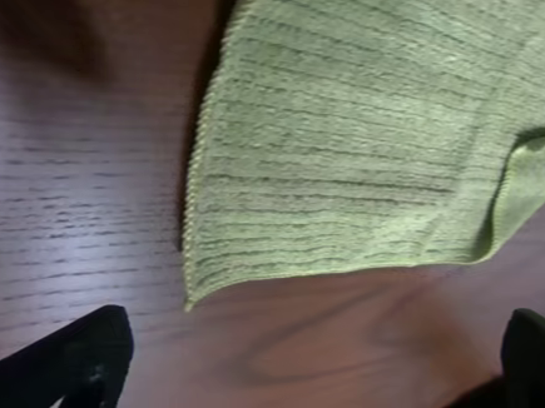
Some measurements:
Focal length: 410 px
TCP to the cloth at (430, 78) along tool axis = 11.9 centimeters
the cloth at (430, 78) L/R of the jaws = right
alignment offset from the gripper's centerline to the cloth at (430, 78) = right: 5.4 centimeters; up: 3.3 centimeters
